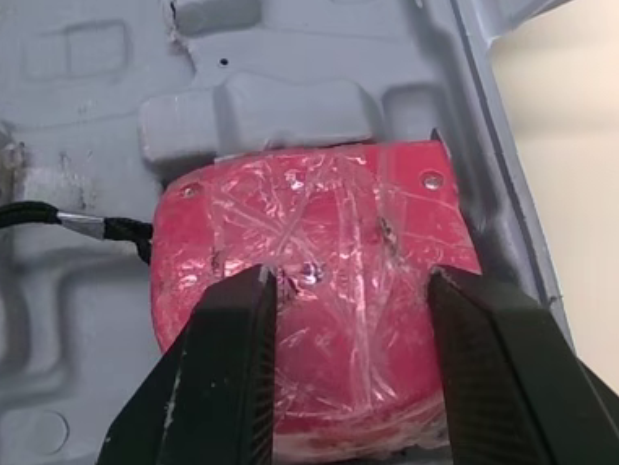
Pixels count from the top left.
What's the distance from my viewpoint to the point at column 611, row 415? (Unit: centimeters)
roughly 6.4 cm
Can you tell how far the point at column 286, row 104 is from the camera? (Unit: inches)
roughly 5.0 in
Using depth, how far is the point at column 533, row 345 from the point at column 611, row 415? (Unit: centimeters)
roughly 1.1 cm
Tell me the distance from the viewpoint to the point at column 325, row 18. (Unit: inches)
roughly 5.8 in
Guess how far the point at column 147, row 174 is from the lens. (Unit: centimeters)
roughly 13.5 cm
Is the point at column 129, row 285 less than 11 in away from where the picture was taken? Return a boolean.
true
